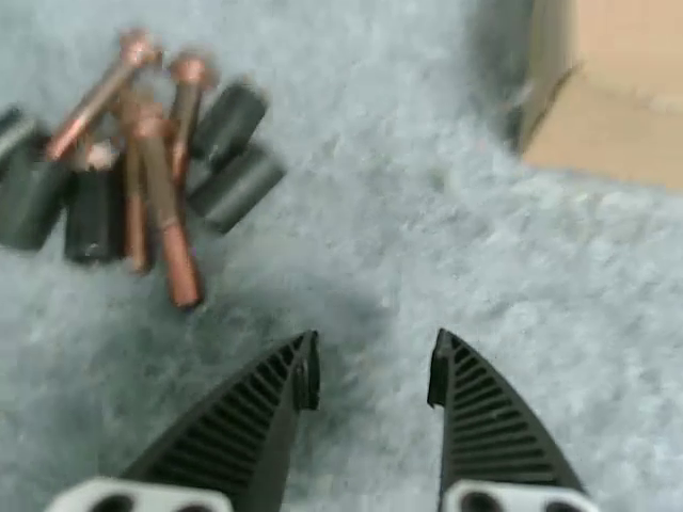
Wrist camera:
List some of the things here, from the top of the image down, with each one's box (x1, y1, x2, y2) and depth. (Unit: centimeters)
copper bolt: [46, 29, 161, 160], 19.0 cm
copper bolt: [169, 50, 218, 189], 18.6 cm
black cylinder: [191, 81, 267, 170], 17.7 cm
copper bolt: [132, 105, 202, 308], 16.3 cm
black cylinder: [0, 106, 47, 180], 17.3 cm
copper bolt: [125, 139, 149, 273], 16.5 cm
black cylinder: [0, 141, 70, 251], 15.1 cm
black cylinder: [188, 145, 285, 234], 16.6 cm
black cylinder: [64, 159, 125, 265], 16.2 cm

